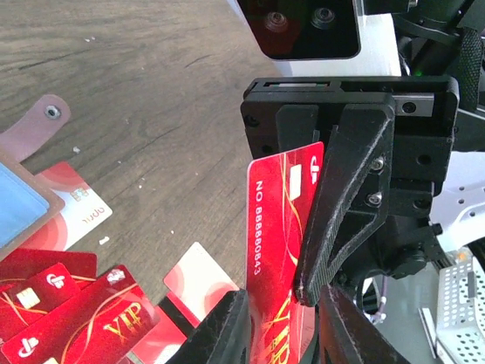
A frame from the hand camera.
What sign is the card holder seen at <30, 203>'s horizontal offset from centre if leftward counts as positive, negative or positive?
Positive.
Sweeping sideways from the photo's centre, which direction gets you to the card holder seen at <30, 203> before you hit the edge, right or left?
Left.
